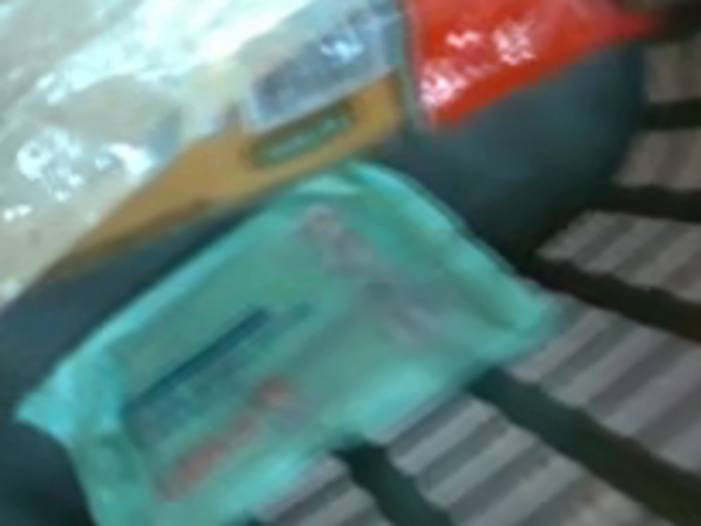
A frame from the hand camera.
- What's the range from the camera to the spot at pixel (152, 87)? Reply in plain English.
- The distance from the camera to the spot at pixel (152, 87) is 27.9 cm.
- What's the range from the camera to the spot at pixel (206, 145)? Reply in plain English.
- The distance from the camera to the spot at pixel (206, 145) is 30.7 cm.
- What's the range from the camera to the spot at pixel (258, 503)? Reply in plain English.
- The distance from the camera to the spot at pixel (258, 503) is 28.8 cm.
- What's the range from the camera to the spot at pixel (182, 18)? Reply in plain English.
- The distance from the camera to the spot at pixel (182, 18) is 28.0 cm.
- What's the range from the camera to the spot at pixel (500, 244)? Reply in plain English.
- The distance from the camera to the spot at pixel (500, 244) is 34.7 cm.
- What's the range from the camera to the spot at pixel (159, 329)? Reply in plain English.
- The distance from the camera to the spot at pixel (159, 329) is 32.1 cm.
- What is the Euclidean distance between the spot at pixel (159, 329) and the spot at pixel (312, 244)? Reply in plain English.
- The spot at pixel (159, 329) and the spot at pixel (312, 244) are 5.1 cm apart.
